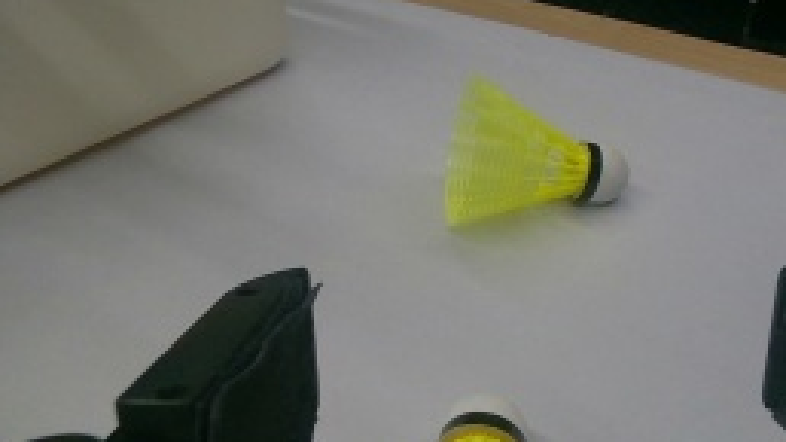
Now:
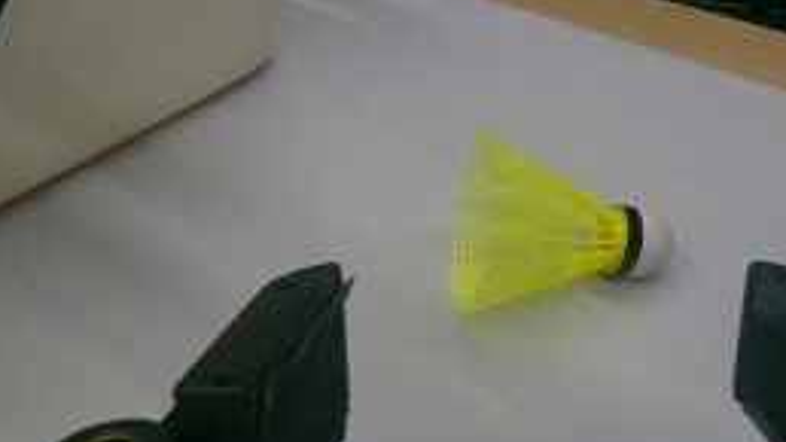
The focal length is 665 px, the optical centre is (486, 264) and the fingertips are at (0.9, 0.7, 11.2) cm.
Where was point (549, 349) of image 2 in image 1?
[526, 254]
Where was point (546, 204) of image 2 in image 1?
[524, 139]
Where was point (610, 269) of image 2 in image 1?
[576, 193]
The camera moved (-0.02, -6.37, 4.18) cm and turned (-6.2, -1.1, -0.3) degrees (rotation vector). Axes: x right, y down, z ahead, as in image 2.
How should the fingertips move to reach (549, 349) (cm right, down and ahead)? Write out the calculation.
Same point in image 1: (526, 254)
Lens distortion: small
With the camera's turn undone = (526, 254) rotated by (6.2, 1.1, 0.3) degrees = (539, 182)
Shift in y = 182 - 349 = -167 px
Pixels from centre = 182 - 264 = -82 px
Depth = (focal length * move down - pixels from centre * move ahead) / shift = (665 * (-6.37) - (-82) * 4.18) / (-167) = (-4236.05 - (-342.76)) / (-167) = -3893.29 / (-167) = 23.3 cm
Right of the camera = (x - centre x) * depth / focal length = (549 - 486) * 23.3 / 665 = 2.2 cm
Down from the camera = (y - centre y) * depth / focal length = (349 - 264) * 23.3 / 665 = 3.0 cm
Offset = (right, down, depth) - fingertips = (2.2, 3.0, 23.3) - (0.9, 0.7, 11.2) = (1.3, 2.3, 12.1) cm
Between the fingers? no
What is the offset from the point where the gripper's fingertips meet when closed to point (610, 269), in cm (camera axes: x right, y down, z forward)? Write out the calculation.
Same point in image 1: (576, 193)
Lens distortion: small
With the camera's turn undone = (576, 193) rotated by (6.2, 1.1, 0.3) degrees = (591, 119)
Shift in y = 119 - 269 = -150 px
Pixels from centre = 119 - 264 = -145 px
Depth = (focal length * move down - pixels from centre * move ahead) / shift = (665 * (-6.37) - (-145) * 4.18) / (-150) = (-4236.05 - (-606.1)) / (-150) = -3629.95 / (-150) = 24.2 cm
Right of the camera = (x - centre x) * depth / focal length = (610 - 486) * 24.2 / 665 = 4.5 cm
Down from the camera = (y - centre y) * depth / focal length = (269 - 264) * 24.2 / 665 = 0.2 cm
Offset = (right, down, depth) - fingertips = (4.5, 0.2, 24.2) - (0.9, 0.7, 11.2) = (3.6, -0.5, 13.0) cm
Between the fingers? no
